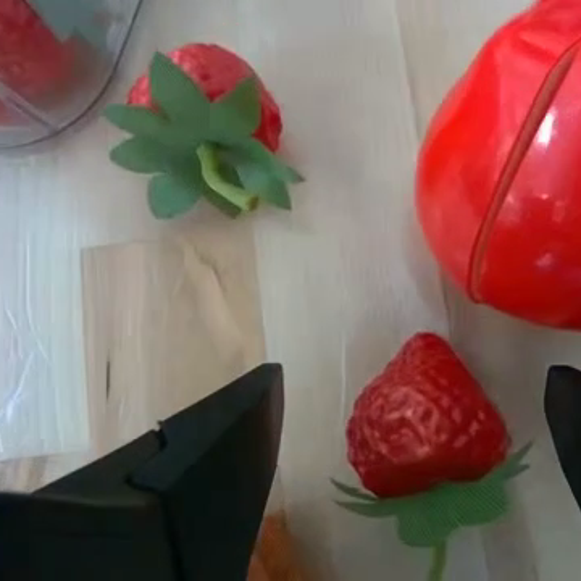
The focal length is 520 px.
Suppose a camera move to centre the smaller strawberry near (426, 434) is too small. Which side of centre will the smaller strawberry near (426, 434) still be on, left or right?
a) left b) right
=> b
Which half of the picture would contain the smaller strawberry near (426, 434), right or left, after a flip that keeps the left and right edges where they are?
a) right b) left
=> a
